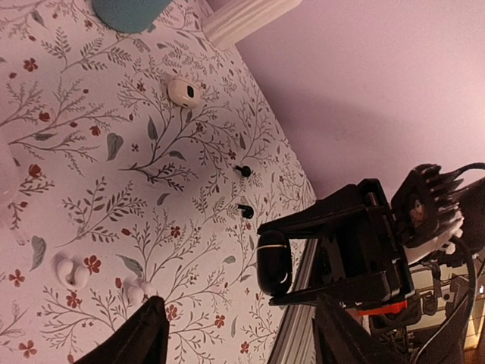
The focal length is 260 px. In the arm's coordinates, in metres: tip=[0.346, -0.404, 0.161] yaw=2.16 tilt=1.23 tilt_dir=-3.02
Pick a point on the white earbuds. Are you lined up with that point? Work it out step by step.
White earbuds: pixel (72, 270)
Spot straight below the gripper: (93, 301)
Error right in the image ~ -0.023 m
Error up in the image ~ 0.021 m
Image right, in the arm's axes = (cos(yaw), sin(yaw)) = (cos(2.16), sin(2.16)) = (-0.556, 0.831)
Image up, in the arm's axes = (-sin(yaw), cos(yaw)) = (-0.831, -0.556)
Move = error right * image right + error up * image up = -0.023 * (-0.556, 0.831) + 0.021 * (-0.831, -0.556) = (-0.005, -0.031) m
Goal = tip + move = (0.346, -0.404) + (-0.005, -0.031) = (0.341, -0.435) m
Length of the move = sqrt((-0.005)**2 + (-0.031)**2) = 0.031 m
Lined up (within 0.02 m)? 0.031 >= 0.02, so no
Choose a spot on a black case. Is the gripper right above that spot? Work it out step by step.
Black case: pixel (274, 262)
Spot straight below the gripper: (93, 301)
Error right in the image ~ 0.052 m
Error up in the image ~ 0.031 m
Image right, in the arm's axes = (cos(yaw), sin(yaw)) = (cos(2.16), sin(2.16)) = (-0.556, 0.831)
Image up, in the arm's axes = (-sin(yaw), cos(yaw)) = (-0.831, -0.556)
Move = error right * image right + error up * image up = 0.052 * (-0.556, 0.831) + 0.031 * (-0.831, -0.556) = (-0.055, 0.026) m
Goal = tip + move = (0.346, -0.404) + (-0.055, 0.026) = (0.291, -0.378) m
Length of the move = sqrt((-0.055)**2 + 0.026**2) = 0.061 m
Lined up (within 0.02 m)? 0.061 >= 0.02, so no
